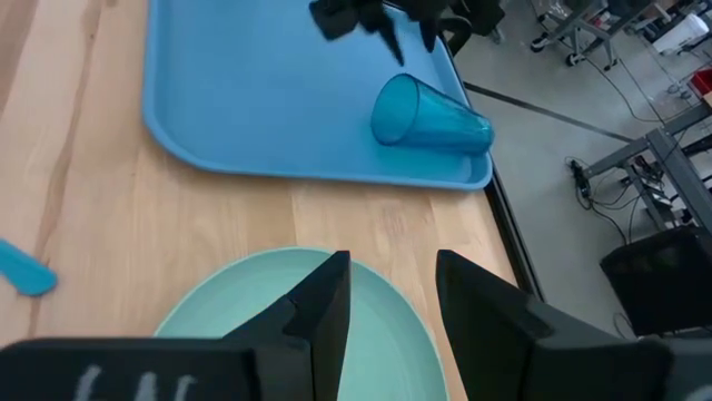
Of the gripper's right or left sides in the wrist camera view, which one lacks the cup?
left
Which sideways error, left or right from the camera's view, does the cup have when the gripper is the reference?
right
